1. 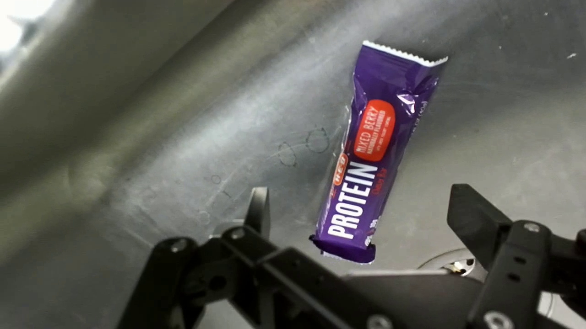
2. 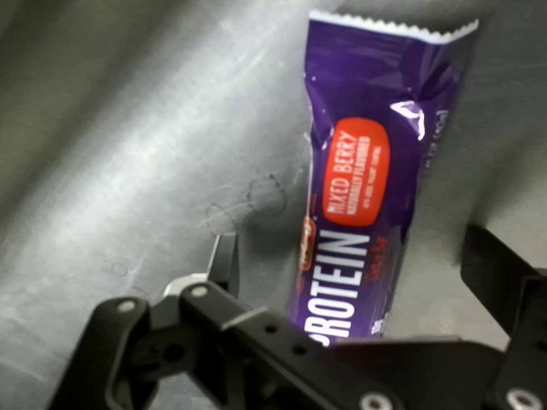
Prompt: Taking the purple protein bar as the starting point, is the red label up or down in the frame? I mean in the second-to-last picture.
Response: down

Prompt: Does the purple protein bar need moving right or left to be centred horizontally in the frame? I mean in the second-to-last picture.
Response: left

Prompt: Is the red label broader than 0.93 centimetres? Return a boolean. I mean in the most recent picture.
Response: true

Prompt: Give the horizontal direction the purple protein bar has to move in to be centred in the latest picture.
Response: left

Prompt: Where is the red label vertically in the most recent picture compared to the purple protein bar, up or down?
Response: down

